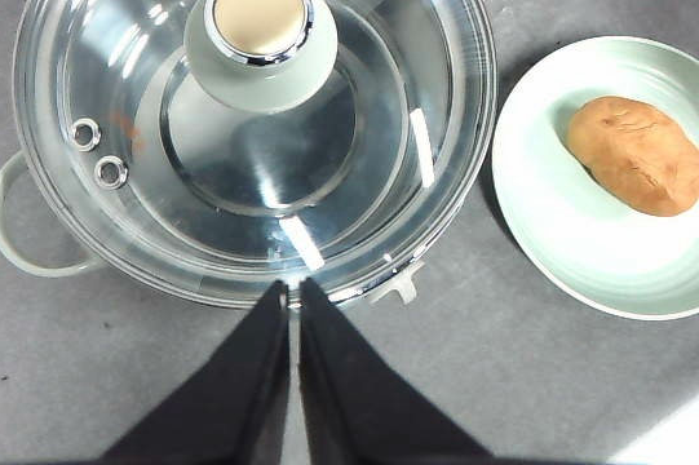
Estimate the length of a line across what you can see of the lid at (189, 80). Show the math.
Actual span: about 24.3 cm
Endpoints: (14, 80), (492, 80)
Apparent span = 492 - 14 = 478 px
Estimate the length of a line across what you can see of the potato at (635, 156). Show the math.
Actual span: about 6.2 cm
Endpoints: (611, 191), (665, 115)
Apparent span = sqrt((665 - 611)^2 + (191 - 115)^2) = 93 px
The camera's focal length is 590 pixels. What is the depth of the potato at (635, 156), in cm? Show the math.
Depth = focal length * actual span / apparent span = 590 * 6.2 / 93 = 39.3 cm
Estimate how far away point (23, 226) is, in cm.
41.8
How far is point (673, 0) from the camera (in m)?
0.477
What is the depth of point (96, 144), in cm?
31.6
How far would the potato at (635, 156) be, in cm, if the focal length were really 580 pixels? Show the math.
Depth = focal length * actual span / apparent span = 580 * 6.2 / 93 = 38.7 cm
